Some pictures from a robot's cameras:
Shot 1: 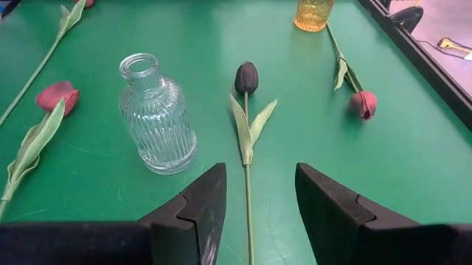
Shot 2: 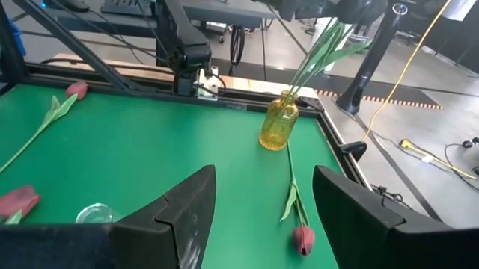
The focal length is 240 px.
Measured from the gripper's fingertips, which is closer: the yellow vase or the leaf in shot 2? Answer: leaf
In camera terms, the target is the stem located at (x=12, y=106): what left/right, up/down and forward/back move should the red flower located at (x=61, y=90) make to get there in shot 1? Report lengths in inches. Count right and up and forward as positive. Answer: [-3.2, -0.7, 0.8]
